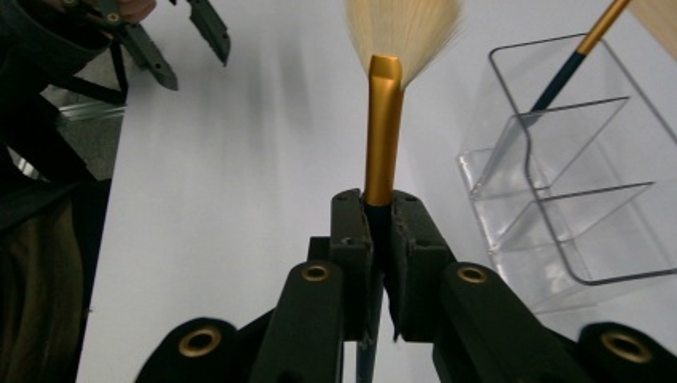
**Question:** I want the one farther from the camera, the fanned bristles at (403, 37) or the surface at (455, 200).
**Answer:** The surface at (455, 200).

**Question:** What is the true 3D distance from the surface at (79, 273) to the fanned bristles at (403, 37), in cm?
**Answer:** Approx. 43.5 cm.

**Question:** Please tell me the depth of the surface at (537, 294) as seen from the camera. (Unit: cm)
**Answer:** Approx. 18.2 cm.

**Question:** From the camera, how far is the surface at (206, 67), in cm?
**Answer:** Approx. 36.1 cm.

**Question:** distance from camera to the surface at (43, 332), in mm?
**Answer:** Approx. 324 mm.

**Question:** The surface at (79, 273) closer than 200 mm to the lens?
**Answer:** No.

